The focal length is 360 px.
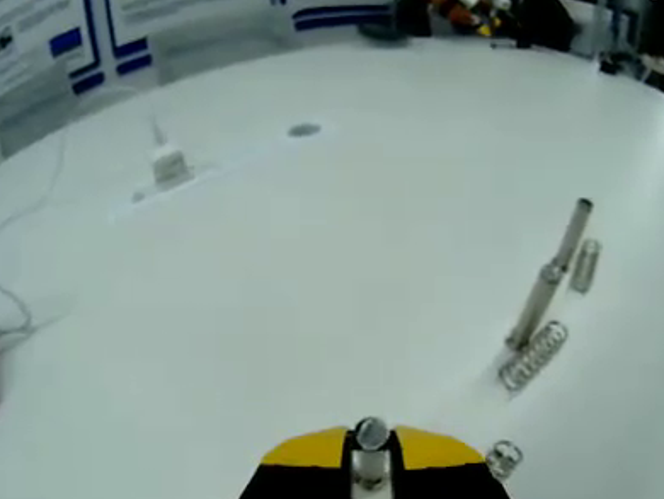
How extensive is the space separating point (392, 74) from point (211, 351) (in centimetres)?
64.6

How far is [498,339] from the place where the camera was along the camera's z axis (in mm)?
189

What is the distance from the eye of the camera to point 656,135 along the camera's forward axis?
0.474 meters

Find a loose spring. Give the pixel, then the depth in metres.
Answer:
(504,458), 0.136 metres

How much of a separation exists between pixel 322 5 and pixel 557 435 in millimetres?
2490

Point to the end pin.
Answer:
(372,436)

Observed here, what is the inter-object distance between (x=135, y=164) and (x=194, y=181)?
13.4cm

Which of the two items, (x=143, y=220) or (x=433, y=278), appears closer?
(x=433, y=278)

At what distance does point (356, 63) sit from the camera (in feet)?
2.462

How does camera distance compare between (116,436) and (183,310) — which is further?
(183,310)

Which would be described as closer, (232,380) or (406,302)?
(232,380)

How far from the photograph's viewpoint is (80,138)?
0.559m

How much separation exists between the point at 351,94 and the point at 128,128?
0.391 meters

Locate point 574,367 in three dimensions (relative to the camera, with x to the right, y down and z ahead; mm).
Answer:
(139, 68, 167)

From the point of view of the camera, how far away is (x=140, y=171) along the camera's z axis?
393 millimetres

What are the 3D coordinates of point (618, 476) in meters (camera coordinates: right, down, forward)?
(0.143, 0.115, 0.111)

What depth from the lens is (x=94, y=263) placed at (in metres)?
0.266

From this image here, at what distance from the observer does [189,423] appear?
0.163 m

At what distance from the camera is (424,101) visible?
511mm
